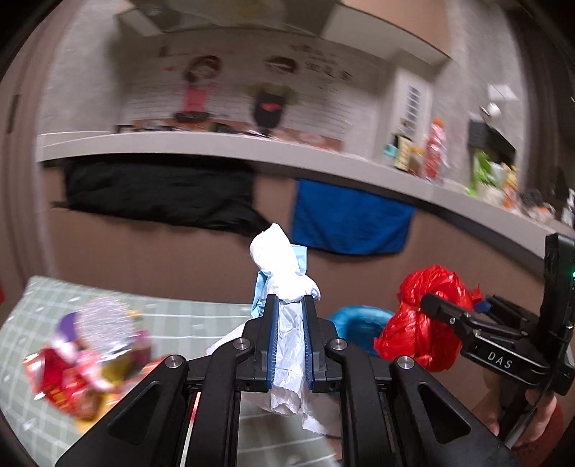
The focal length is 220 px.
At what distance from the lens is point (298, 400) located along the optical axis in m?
0.08

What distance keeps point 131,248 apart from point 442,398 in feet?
2.35

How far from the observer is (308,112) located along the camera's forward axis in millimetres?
939

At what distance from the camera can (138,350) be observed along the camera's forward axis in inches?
8.76

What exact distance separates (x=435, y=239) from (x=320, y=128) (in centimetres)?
76.0

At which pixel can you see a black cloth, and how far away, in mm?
(158, 194), 477 mm

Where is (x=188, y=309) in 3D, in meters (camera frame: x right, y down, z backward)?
(-0.191, 0.126, -0.378)

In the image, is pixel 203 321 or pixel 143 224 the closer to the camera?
pixel 203 321

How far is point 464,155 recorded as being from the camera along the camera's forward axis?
609mm

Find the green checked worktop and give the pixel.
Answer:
(187,319)

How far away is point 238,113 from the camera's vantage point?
916 mm

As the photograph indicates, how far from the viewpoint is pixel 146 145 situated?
0.42 m

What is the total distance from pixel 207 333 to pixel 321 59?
122.6 centimetres

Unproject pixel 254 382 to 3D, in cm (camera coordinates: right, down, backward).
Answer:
(-1.2, 4.7, -6.4)

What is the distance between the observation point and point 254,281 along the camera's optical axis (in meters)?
0.61

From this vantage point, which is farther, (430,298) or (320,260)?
(320,260)

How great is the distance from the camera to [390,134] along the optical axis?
0.82 m

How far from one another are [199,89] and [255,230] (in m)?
0.87

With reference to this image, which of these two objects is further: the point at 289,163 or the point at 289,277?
the point at 289,163
